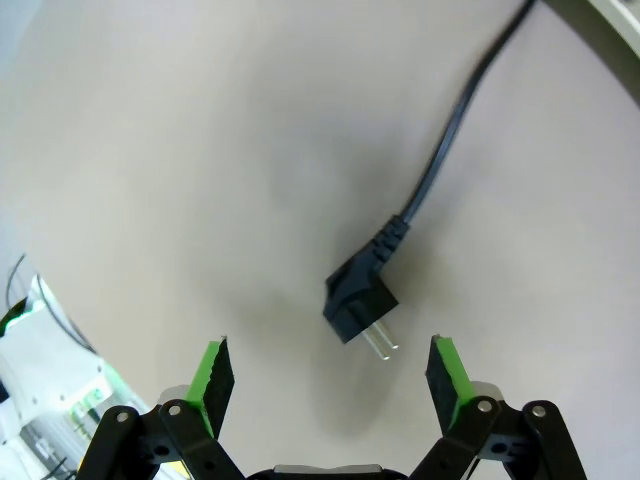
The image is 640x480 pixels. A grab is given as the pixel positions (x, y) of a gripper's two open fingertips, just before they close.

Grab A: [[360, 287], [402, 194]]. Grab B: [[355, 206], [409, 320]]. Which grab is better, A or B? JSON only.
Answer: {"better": "B", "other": "finger_hits_object"}

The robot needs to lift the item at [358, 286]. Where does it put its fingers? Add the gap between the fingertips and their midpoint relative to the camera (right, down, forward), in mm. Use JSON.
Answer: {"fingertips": [[339, 211], [422, 271]], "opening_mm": 55, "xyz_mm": [32, -3, 189]}

